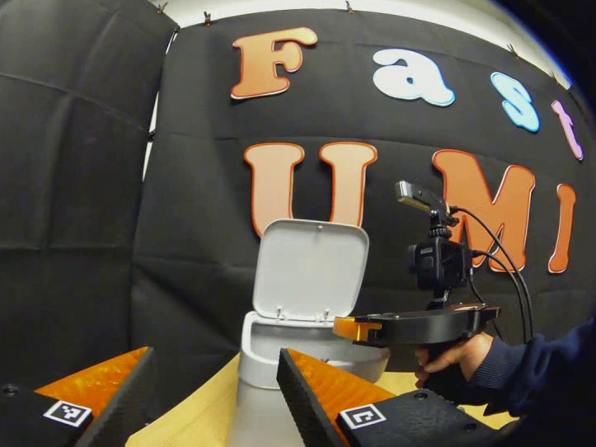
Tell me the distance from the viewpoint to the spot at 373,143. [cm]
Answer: 66.5 cm
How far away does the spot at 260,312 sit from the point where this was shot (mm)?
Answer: 497 mm
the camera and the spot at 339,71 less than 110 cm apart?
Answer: yes
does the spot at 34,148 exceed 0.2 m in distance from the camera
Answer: yes
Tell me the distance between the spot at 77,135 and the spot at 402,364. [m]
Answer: 1.212 m
